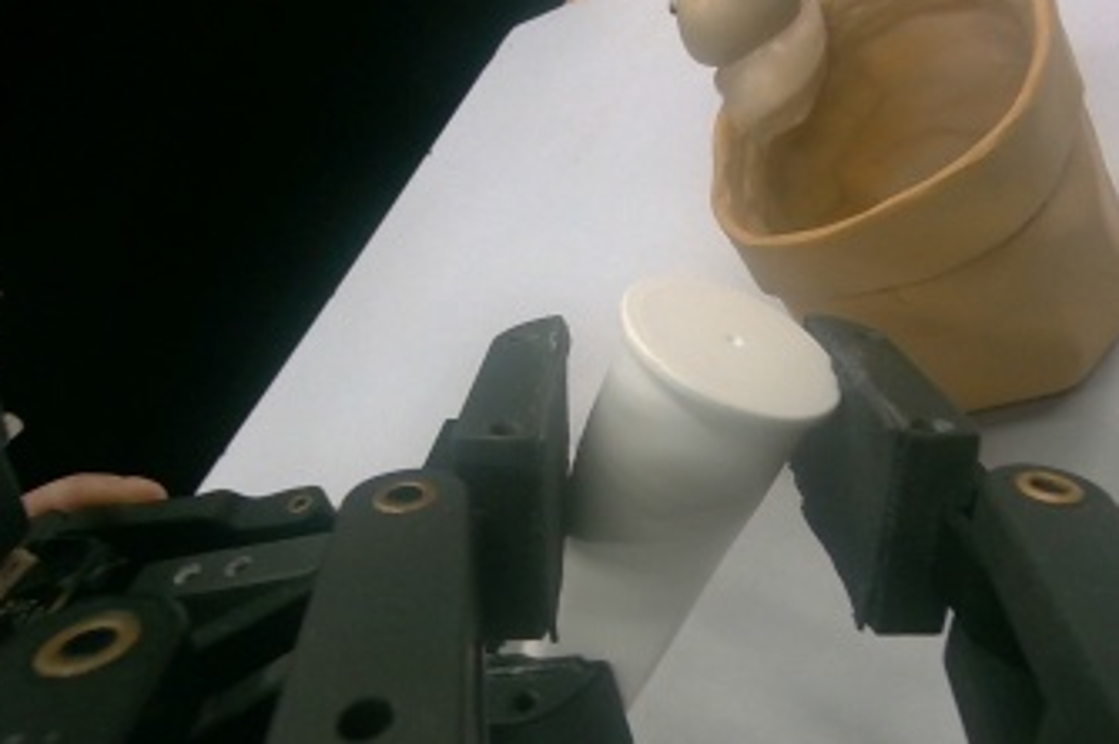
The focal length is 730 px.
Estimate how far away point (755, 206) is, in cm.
15.6
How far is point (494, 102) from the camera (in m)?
0.49
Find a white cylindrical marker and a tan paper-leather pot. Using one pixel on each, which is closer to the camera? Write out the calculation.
White cylindrical marker: pixel (718, 383), depth ~ 8.6 cm
Tan paper-leather pot: pixel (923, 216), depth ~ 11.6 cm
Comparison: 8.6 < 11.6
Closer: white cylindrical marker
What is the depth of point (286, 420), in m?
0.42
